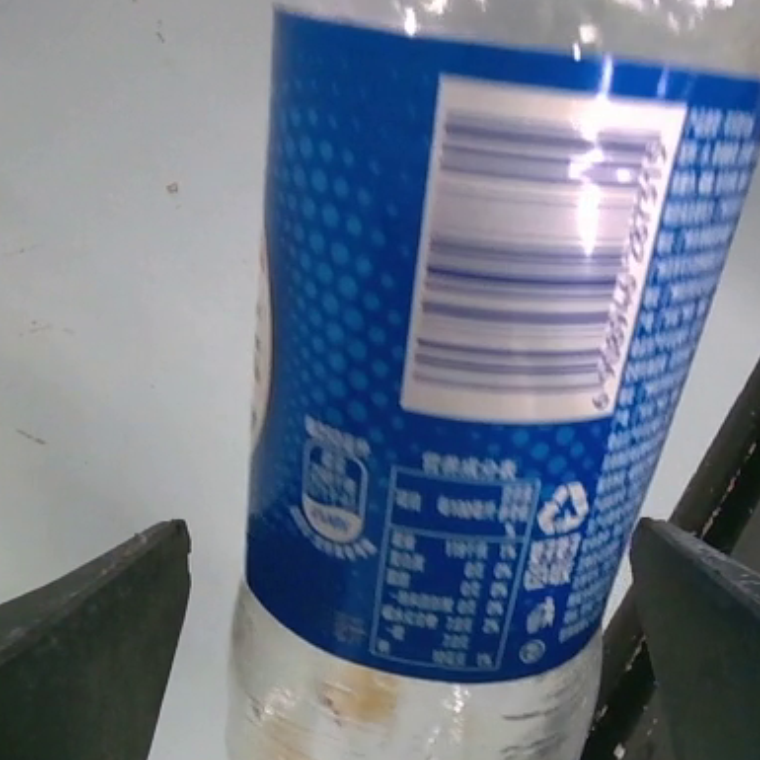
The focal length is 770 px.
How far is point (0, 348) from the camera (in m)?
0.271
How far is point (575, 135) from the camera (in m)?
0.073
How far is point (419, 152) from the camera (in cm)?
7.5
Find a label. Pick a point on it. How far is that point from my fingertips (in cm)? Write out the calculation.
Where the fingertips would meet: pixel (410, 536), depth ≈ 14.9 cm
Label: pixel (502, 226), depth ≈ 7.6 cm
Forward = object depth - fingertip depth = 7.6 - 14.9 = -7.3 cm
Right of the fingertips ≈ 1.0 cm
Down from the fingertips ≈ -3.9 cm
Total distance = sqrt(forward^2 + right^2 + down^2) = sqrt((-7.3)^2 + 1.0^2 + (-3.9)^2) = 8.3 cm
